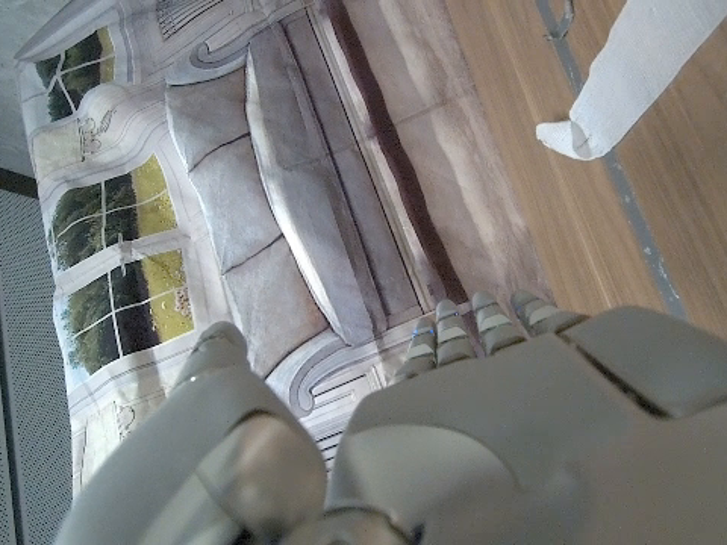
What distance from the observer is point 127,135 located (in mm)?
736

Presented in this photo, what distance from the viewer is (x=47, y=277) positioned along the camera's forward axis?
1361mm

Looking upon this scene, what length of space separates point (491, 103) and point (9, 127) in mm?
1531

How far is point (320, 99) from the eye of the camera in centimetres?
62.0

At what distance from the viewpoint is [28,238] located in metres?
1.372

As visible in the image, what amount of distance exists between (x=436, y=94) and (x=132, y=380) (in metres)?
0.667

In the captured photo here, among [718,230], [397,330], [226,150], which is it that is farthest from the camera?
[226,150]

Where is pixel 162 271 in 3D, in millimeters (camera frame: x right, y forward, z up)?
(-353, 641, 0)

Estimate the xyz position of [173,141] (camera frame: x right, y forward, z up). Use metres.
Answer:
(-0.351, 0.677, 0.225)

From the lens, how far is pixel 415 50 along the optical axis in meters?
0.586

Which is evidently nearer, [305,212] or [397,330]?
[397,330]

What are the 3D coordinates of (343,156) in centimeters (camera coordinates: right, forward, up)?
(-3.1, 57.9, 17.9)

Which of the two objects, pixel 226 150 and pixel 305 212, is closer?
pixel 305 212

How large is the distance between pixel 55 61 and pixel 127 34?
183 mm

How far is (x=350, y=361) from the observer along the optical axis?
50.7 cm

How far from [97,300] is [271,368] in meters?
0.339

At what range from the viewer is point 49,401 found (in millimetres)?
1160

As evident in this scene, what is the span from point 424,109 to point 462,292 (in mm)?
292

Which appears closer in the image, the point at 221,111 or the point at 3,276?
the point at 221,111

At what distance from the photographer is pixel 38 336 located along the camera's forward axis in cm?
123.7

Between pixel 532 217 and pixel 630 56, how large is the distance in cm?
28.3

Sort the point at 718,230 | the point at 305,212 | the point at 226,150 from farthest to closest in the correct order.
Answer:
the point at 226,150, the point at 305,212, the point at 718,230

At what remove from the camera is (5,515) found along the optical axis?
982 millimetres
